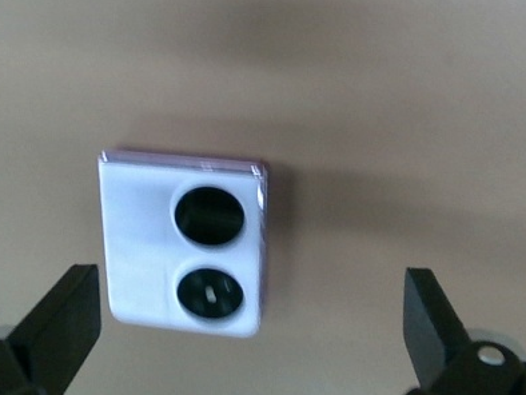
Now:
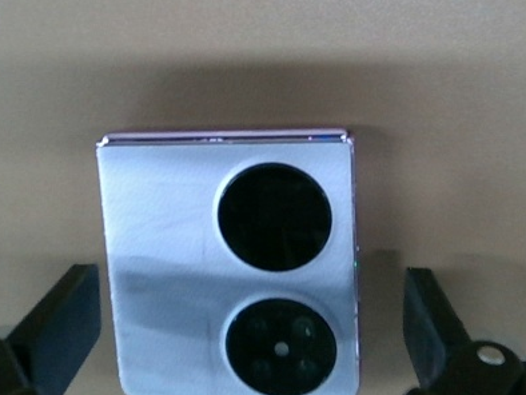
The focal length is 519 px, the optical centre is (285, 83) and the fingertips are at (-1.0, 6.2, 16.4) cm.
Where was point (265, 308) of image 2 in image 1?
[200, 271]
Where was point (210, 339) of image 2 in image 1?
[166, 286]
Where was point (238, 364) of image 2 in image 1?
[183, 302]
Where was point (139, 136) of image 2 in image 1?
[126, 157]
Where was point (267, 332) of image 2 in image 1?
[202, 285]
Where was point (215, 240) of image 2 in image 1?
[172, 228]
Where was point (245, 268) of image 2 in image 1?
[190, 246]
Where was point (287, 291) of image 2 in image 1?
[215, 261]
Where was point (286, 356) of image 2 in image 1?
[213, 299]
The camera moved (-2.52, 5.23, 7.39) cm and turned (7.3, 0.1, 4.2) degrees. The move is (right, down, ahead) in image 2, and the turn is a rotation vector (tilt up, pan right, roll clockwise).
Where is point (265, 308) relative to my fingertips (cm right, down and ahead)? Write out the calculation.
Match in image 1: (200, 271)
Lens distortion: small
With the camera's turn undone = (200, 271) rotated by (-7.3, -0.1, -4.2) degrees = (211, 356)
Shift in x = 211 - 265 = -54 px
Pixels from centre = 211 - 285 = -74 px
Depth = (focal length * move right - pixels from centre * move ahead) / shift = (519 * (-2.52) - (-74) * 7.39) / (-54) = (-1307.88 - (-546.86)) / (-54) = -761.02 / (-54) = 14.1 cm
Right of the camera = (x - centre x) * depth / focal length = (265 - 285) * 14.1 / 519 = -0.5 cm
Down from the camera = (y - centre y) * depth / focal length = (308 - 83) * 14.1 / 519 = 6.1 cm
Offset = (right, down, depth) - fingertips = (-0.5, 6.1, 14.1) - (-1.0, 6.2, 16.4) = (0.5, -0.1, -2.3) cm
Is that point where the fingertips would close? yes
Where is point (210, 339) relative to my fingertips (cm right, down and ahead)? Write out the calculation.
Match in image 1: (166, 286)
Lens distortion: small
With the camera's turn undone = (166, 286) rotated by (-7.3, -0.1, -4.2) degrees = (176, 376)
Shift in y = 376 - 339 = 37 px
Pixels from centre = 376 - 83 = 293 px
Depth = (focal length * move down - pixels from centre * move ahead) / shift = (519 * 5.23 - 293 * 7.39) / 37 = (2714.37 - 2165.27) / 37 = 549.1 / 37 = 14.8 cm
Right of the camera = (x - centre x) * depth / focal length = (210 - 285) * 14.8 / 519 = -2.1 cm
Down from the camera = (y - centre y) * depth / focal length = (339 - 83) * 14.8 / 519 = 7.3 cm
Offset = (right, down, depth) - fingertips = (-2.1, 7.3, 14.8) - (-1.0, 6.2, 16.4) = (-1.1, 1.1, -1.6) cm
Is that point where the fingertips would close? yes
